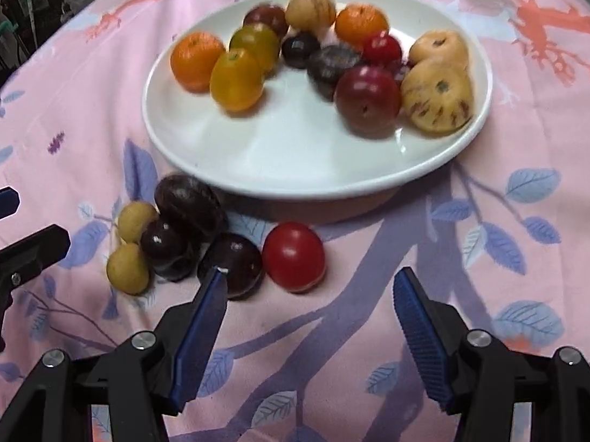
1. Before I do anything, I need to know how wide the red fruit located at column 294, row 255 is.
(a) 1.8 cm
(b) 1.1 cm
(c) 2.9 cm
c
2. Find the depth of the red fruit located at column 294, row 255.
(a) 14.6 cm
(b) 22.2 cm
a
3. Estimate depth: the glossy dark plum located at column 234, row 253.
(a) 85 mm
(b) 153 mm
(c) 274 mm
b
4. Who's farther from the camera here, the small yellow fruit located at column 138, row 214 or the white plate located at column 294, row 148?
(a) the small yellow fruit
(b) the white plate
b
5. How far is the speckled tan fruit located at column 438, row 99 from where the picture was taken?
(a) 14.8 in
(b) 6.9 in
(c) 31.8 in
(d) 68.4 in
b
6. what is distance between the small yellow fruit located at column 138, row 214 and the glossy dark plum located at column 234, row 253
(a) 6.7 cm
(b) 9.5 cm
a
